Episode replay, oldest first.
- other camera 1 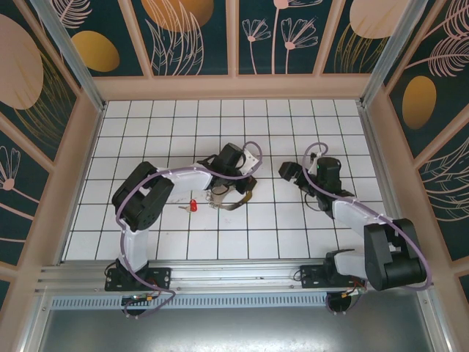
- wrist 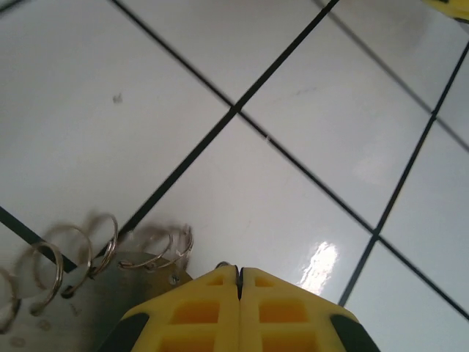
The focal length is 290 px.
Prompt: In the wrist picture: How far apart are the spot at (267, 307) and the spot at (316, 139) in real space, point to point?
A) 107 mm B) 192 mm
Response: A) 107 mm

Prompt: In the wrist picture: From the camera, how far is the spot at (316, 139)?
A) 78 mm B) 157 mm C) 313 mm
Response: B) 157 mm

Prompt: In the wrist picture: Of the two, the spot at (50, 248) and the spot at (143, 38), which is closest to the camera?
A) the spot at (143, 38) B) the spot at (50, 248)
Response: B) the spot at (50, 248)

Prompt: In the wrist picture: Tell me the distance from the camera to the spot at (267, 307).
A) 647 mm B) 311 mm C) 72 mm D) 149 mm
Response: C) 72 mm

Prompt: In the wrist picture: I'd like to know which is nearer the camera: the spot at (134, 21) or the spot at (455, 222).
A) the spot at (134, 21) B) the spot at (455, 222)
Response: A) the spot at (134, 21)

